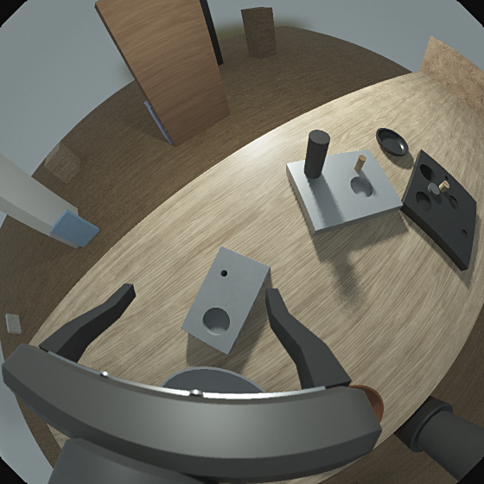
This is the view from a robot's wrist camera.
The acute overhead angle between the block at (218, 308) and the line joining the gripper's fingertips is 64 deg.
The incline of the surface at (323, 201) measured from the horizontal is 0 deg.
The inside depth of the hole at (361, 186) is 0.012 meters.
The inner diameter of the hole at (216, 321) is 0.031 meters.
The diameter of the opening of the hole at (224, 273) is 0.008 meters.
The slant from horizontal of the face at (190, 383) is 37 deg.
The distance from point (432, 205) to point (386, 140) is 0.151 meters.
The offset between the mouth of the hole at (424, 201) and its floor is 0.007 meters.
